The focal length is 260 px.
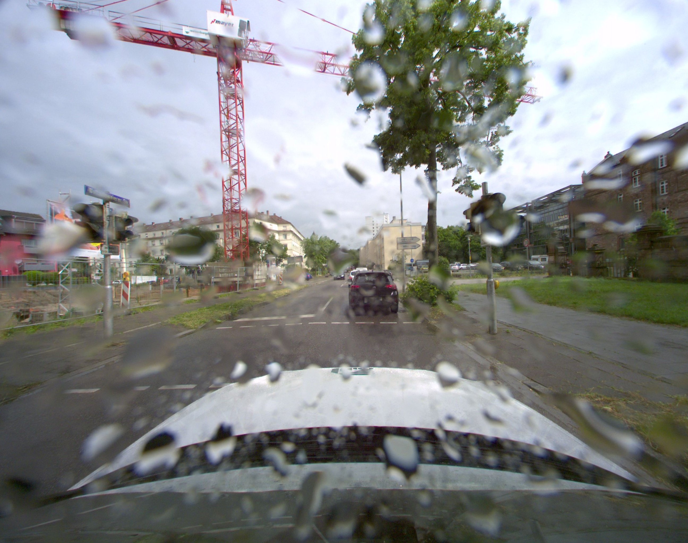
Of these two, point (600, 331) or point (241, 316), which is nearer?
point (600, 331)

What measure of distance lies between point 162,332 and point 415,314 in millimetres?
7902

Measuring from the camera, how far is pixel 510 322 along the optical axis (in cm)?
622

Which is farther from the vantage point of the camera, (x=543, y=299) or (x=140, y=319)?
(x=543, y=299)

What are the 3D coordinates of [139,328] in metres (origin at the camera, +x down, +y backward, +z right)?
(1.60, -7.08, -5.76)

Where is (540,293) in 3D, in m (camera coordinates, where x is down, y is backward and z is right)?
(0.89, -9.91, 7.38)

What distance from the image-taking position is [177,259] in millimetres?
44161

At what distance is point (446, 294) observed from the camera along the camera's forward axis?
9.32 meters

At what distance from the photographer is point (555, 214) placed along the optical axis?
58.3 m

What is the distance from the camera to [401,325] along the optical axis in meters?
8.82

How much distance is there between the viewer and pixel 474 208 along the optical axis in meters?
5.63

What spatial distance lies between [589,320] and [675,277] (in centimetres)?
1156

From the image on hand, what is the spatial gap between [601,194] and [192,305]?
218 feet

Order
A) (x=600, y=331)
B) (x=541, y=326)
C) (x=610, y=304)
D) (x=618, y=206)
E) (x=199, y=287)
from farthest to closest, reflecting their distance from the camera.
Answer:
(x=618, y=206) > (x=199, y=287) > (x=610, y=304) > (x=541, y=326) > (x=600, y=331)

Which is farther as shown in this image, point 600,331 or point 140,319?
point 140,319

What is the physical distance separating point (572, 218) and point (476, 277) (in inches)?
1693

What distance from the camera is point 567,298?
8573 millimetres

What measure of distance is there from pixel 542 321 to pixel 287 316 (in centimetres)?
731

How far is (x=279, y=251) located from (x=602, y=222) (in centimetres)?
6054

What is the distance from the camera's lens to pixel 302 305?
1190 cm

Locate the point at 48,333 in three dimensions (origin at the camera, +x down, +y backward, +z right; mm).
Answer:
(1661, -6857, -8009)

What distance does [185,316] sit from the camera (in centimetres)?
882

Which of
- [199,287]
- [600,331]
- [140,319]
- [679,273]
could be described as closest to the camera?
[600,331]
